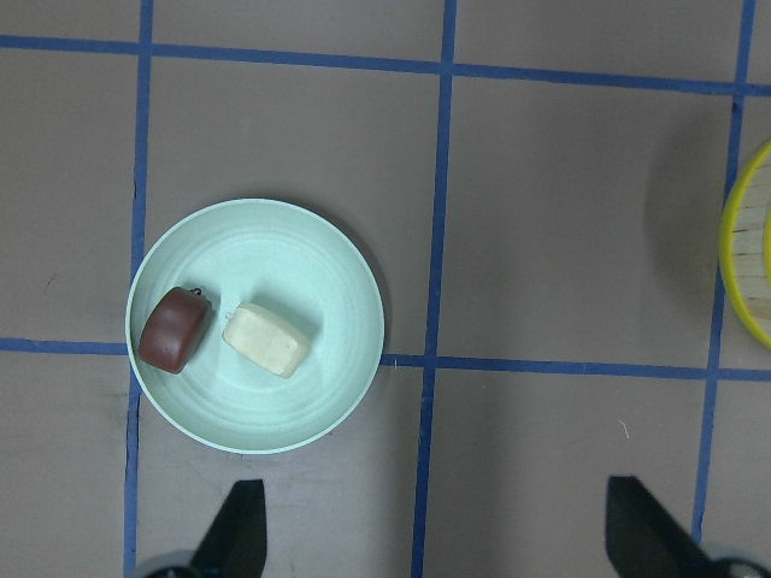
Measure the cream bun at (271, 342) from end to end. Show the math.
Actual span ~ 6.2 cm
Edge pixels: (232, 316), (300, 362)
Span in pixels = sqrt((300 - 232)**2 + (362 - 316)**2) = 82 px
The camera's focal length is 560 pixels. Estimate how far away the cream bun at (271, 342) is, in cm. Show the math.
Distance from the camera = focal length * actual span / span in pixels = 560 * 6.2 / 82 = 42.3 cm
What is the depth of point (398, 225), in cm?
46.1
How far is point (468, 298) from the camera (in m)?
0.466
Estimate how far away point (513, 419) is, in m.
0.472
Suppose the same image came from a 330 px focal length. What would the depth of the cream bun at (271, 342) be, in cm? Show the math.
Distance from the camera = focal length * actual span / span in pixels = 330 * 6.2 / 82 = 25.0 cm
